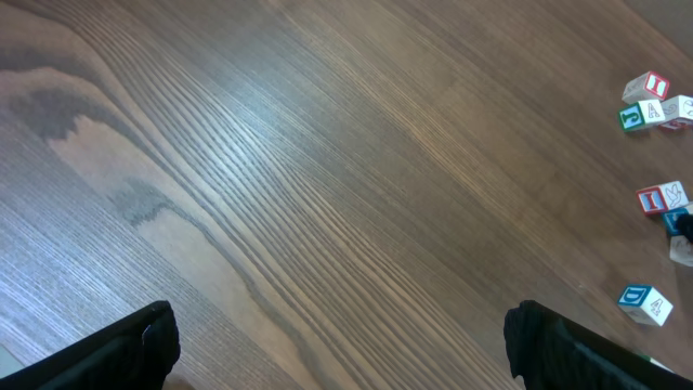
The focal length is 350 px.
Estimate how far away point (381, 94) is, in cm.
40.6
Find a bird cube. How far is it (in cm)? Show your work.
Pixel: (643, 303)
Endpoints: (635, 319), (655, 290)
Span in the image = √((655 − 635)² + (319 − 290)²) = 35 px
Physical span ≈ 3.9 cm
Depth = focal length × physical span ÷ span in the image = 350 × 3.9 ÷ 35 = 39.0 cm
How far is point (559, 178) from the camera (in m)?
0.42
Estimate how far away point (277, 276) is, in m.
0.35
